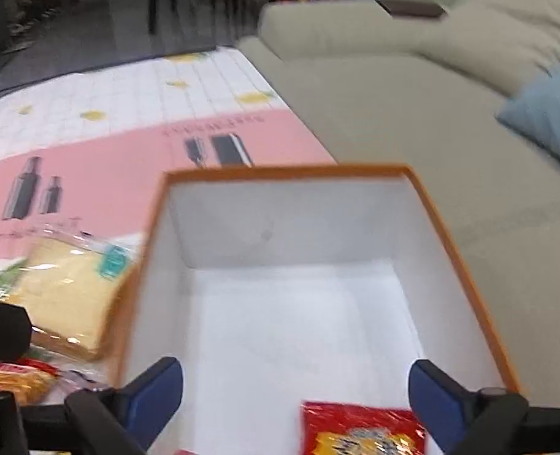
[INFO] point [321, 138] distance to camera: 69.9 centimetres.
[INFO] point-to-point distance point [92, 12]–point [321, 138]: 449.1 centimetres.
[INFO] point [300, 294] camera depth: 42.8 centimetres.
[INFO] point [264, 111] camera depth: 77.7 centimetres.
